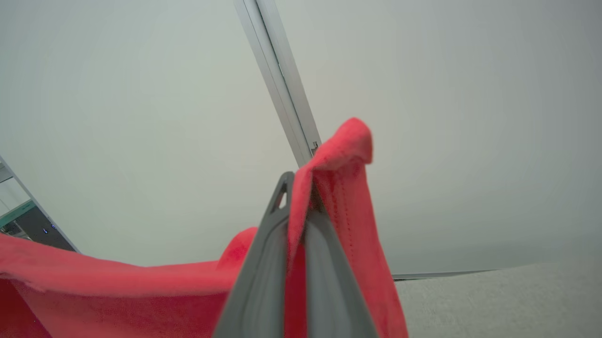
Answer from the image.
The distance between the camera and the spot at (202, 108) comes out to 50.3cm.
The spot at (131, 224) and the spot at (184, 121) are 42.5cm apart.
Between the spot at (245, 29) and the spot at (498, 192), the distance is 60.0cm.
The distance between the camera and the spot at (526, 242) comes out to 49.2cm.
The straight-line distance between the spot at (153, 134) and the spot at (202, 108) is 16.2cm.
Between the spot at (131, 224) and the spot at (184, 121), the nearer to the camera turns out to be the spot at (184, 121).
Looking through the camera, the spot at (498, 192) is about 46.0cm away.
The distance between the lens and the spot at (153, 134) is 55.5cm.
